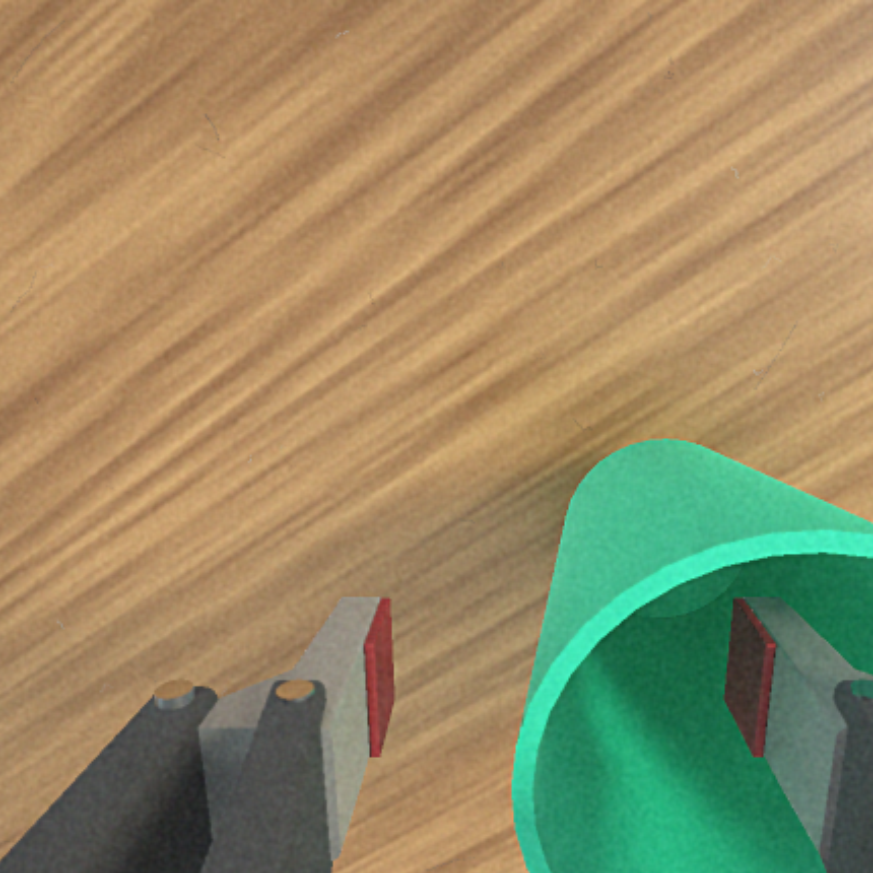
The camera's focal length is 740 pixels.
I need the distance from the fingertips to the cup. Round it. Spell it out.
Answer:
five centimetres
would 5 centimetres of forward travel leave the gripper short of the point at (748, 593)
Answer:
yes
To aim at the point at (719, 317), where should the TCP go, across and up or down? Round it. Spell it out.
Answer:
right by five centimetres / up by five centimetres
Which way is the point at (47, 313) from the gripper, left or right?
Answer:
left
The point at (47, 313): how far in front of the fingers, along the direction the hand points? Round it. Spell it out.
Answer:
nine centimetres
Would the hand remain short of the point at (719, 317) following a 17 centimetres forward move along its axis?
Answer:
no
